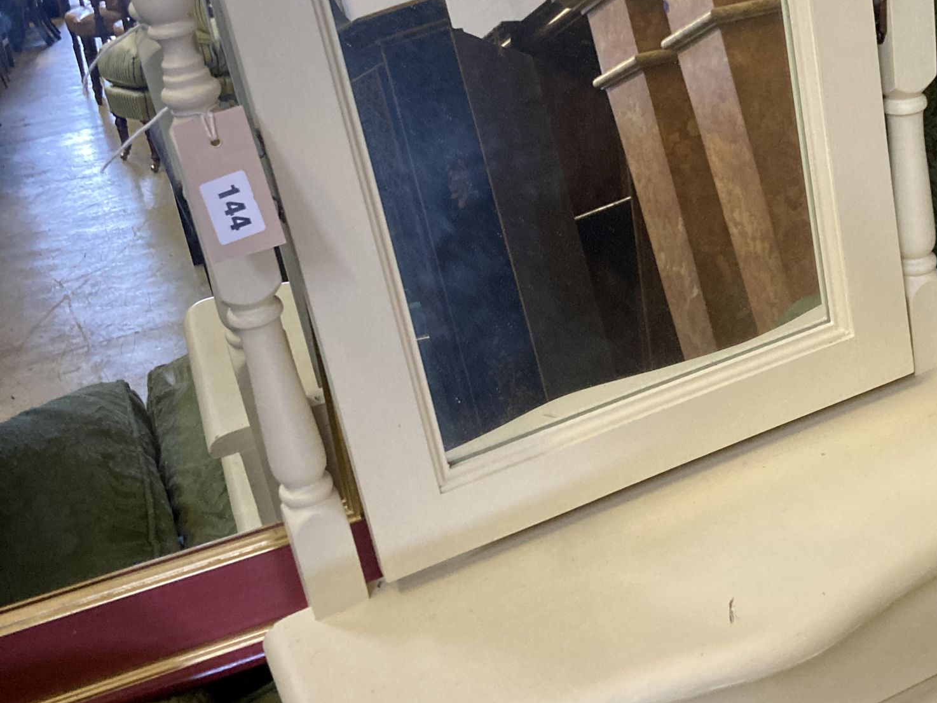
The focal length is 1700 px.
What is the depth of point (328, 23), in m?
0.753
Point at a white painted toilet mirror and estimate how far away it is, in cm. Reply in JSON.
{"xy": [519, 251], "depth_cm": 81.1}
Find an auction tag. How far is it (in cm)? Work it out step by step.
Position in the image: (226, 185)
Edges: (204, 112), (246, 253)
Size in the image = sqrt((246 - 204)**2 + (253 - 112)**2) = 147 px
True size ~ 6.3 cm
Distance from the camera = focal length * true size / size in the image = 1700 * 6.3 / 147 = 72.9 cm
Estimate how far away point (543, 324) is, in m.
0.820
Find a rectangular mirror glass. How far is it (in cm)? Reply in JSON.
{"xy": [567, 51], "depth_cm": 80.0}
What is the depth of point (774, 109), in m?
0.859
